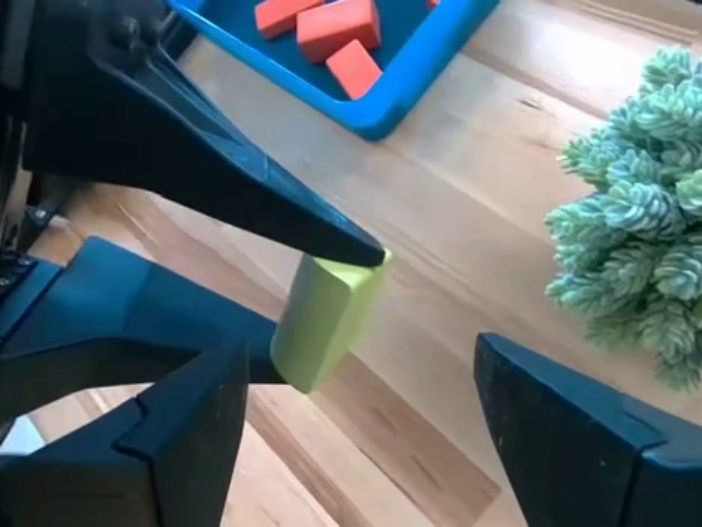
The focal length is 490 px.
the blue bin at (x=425, y=36) fingertip range - 27.4cm
shift to point the jaws at the yellow-green block at (x=336, y=286) - 0.7cm to the left; 1.5cm up
the orange-red block at (x=352, y=66) ahead of fingertips along the approach axis - 29.5cm
